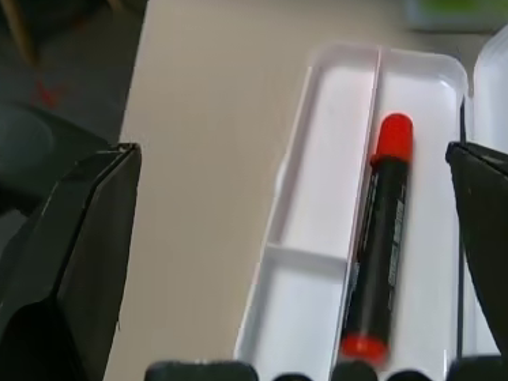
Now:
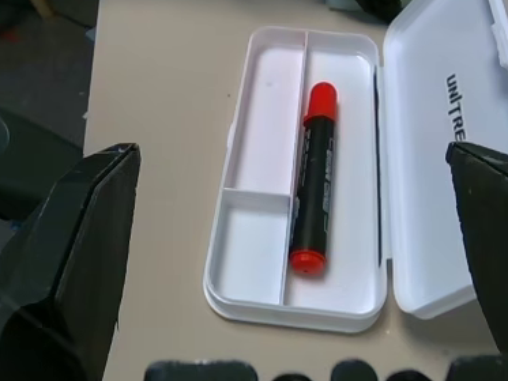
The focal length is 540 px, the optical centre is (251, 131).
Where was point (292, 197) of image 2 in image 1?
[350, 262]
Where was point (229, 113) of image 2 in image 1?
[281, 144]
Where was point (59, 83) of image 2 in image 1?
[125, 77]
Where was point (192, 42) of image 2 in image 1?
[245, 56]
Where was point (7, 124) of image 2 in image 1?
[51, 129]
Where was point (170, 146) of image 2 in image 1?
[209, 181]
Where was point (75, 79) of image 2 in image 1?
hidden
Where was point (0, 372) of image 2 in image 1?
on the gripper
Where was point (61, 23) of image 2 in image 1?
[131, 17]
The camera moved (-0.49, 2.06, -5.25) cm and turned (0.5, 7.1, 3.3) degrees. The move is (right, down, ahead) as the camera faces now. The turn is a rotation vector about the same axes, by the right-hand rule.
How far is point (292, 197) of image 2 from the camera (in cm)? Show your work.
Match in image 1: (350, 262)
Lens distortion: small
Corrected for the turn = (350, 262) rotated by (-0.5, -7.1, -3.3) degrees = (290, 261)
Shift in y = 261 − 197 = 64 px
Pixels from centre = 261 − 131 = 130 px
Depth = (focal length × move down − pixels from centre × move ahead) / shift = (540 × 2.06 − 130 × (-5.25)) / 64 = (1112.4 − (-682.5)) / 64 = 1794.9 / 64 = 28.0 cm
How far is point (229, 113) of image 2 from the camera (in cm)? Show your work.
Match in image 1: (281, 144)
Lens distortion: small
Corrected for the turn = (281, 144) rotated by (-0.5, -7.1, -3.3) degrees = (215, 149)
Shift in y = 149 − 113 = 36 px
Pixels from centre = 149 − 131 = 18 px
Depth = (focal length × move down − pixels from centre × move ahead) / shift = (540 × 2.06 − 18 × (-5.25)) / 36 = (1112.4 − (-94.5)) / 36 = 1206.9 / 36 = 33.5 cm
